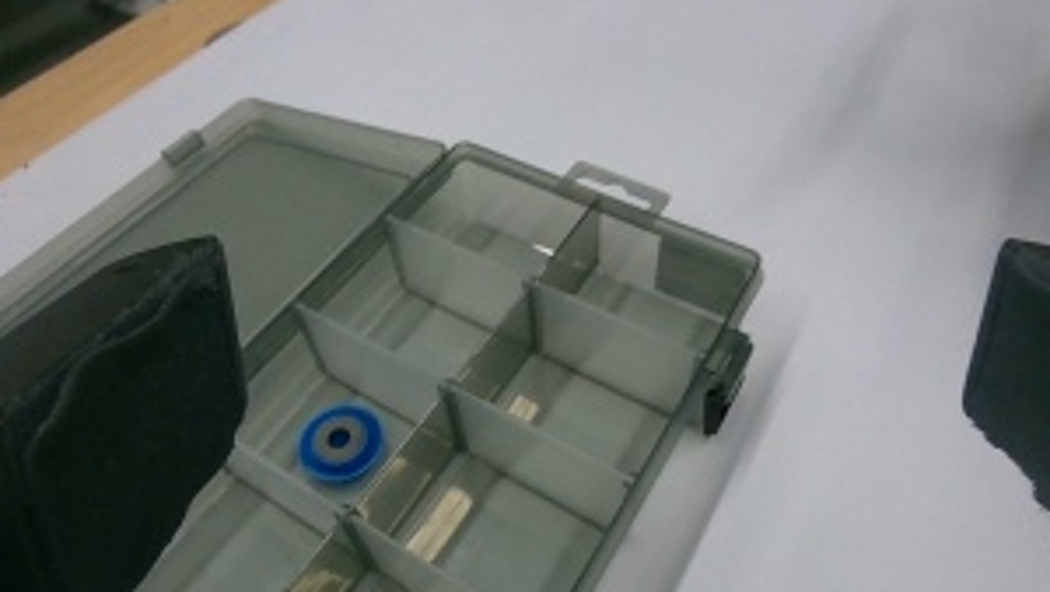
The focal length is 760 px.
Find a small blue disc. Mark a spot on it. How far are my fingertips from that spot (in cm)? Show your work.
Where the fingertips would meet: at (617, 311), depth ≈ 11.2 cm
Small blue disc: at (341, 446), depth ≈ 26.3 cm
Ahead = object depth - fingertip depth = 26.3 - 11.2 = 15.1 cm
Right of the fingertips ≈ -8.2 cm
Down from the fingertips ≈ 4.9 cm
Total distance = √(ahead² + right² + down²) = √(15.1² + (-8.2)² + 4.9²) = 17.9 cm
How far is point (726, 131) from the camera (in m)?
0.373
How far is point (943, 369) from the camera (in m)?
0.281
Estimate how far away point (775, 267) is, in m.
0.315
